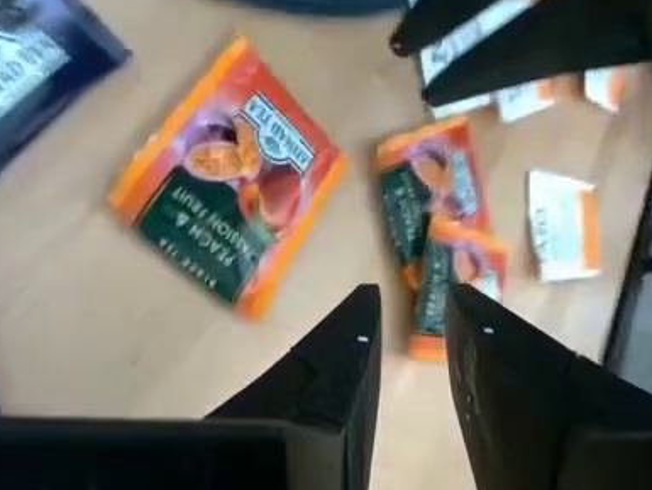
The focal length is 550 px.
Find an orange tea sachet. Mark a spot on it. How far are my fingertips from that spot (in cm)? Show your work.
Where the fingertips would meet: pixel (396, 306), depth: about 11.0 cm
Orange tea sachet: pixel (226, 185), depth: about 18.1 cm
Ahead = object depth - fingertip depth = 18.1 - 11.0 = 7.1 cm
Right of the fingertips: about -4.9 cm
Down from the fingertips: about -2.7 cm
Total distance = sqrt(ahead^2 + right^2 + down^2) = sqrt(7.1^2 + (-4.9)^2 + (-2.7)^2) = 9.0 cm
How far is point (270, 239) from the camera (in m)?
0.192
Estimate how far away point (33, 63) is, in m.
0.143
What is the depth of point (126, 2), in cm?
16.5
